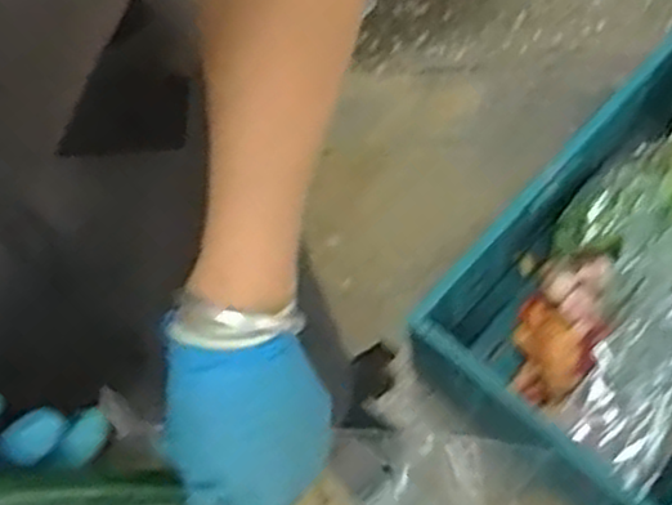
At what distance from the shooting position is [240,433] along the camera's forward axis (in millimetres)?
421

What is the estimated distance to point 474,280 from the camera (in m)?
1.29

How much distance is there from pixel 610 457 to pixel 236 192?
34.66 inches

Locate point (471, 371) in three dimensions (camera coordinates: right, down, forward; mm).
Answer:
(167, 146, 1111)

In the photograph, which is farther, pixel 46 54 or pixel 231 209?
pixel 231 209

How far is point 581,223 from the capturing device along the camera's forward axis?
123.9 cm

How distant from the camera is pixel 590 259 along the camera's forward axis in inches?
49.99

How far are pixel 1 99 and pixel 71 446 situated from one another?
7.64 inches

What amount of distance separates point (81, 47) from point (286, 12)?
0.410 feet

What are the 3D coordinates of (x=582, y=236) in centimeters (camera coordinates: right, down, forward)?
(33.9, -2.2, 122.7)

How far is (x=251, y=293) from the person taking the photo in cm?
40.7

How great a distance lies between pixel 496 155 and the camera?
5.092ft

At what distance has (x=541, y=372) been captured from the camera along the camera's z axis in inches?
49.48

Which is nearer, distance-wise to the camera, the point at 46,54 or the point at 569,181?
the point at 46,54

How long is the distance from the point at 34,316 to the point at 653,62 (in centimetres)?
104.2

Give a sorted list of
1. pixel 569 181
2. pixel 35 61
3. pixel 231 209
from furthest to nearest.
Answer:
1. pixel 569 181
2. pixel 231 209
3. pixel 35 61

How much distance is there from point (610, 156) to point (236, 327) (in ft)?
3.41

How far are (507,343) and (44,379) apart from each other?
0.93 metres

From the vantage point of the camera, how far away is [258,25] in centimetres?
38.7

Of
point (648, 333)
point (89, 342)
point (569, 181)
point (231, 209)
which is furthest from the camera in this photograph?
point (569, 181)

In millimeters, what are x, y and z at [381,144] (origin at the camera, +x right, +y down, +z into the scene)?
(82, -190, 1608)

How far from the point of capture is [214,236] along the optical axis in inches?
16.09

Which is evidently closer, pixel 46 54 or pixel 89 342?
pixel 46 54
